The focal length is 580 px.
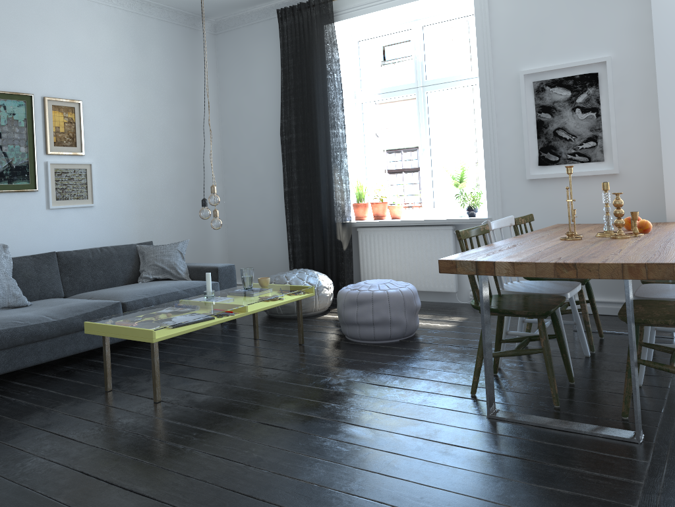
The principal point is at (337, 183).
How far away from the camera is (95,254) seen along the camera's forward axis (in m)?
4.88

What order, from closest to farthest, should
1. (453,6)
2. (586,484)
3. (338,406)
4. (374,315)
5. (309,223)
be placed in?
(586,484)
(338,406)
(374,315)
(453,6)
(309,223)

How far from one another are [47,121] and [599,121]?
14.9 feet

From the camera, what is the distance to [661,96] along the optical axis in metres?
4.05

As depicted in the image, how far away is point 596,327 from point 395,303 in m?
1.43

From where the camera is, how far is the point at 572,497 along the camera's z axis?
1900 millimetres

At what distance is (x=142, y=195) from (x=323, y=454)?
159 inches

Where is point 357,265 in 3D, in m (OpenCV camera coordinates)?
(0.20, 0.81, 5.84)

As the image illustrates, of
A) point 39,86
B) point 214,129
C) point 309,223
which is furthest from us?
point 214,129

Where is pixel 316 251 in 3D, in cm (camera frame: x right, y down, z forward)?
(-21, 67, 580)

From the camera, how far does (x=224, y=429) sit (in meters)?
2.64

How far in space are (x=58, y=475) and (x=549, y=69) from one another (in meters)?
4.18

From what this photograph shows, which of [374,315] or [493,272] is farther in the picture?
[374,315]

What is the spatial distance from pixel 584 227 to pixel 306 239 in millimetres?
2759

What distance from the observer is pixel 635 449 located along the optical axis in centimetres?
221

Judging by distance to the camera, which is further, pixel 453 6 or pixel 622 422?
pixel 453 6

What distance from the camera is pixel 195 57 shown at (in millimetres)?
6467

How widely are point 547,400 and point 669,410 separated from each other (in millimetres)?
507

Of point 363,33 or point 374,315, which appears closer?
point 374,315

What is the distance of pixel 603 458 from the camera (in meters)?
2.16

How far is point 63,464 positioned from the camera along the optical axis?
7.79 feet

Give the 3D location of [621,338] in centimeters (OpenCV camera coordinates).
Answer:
(184, 100, 375)

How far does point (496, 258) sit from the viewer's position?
2.56m
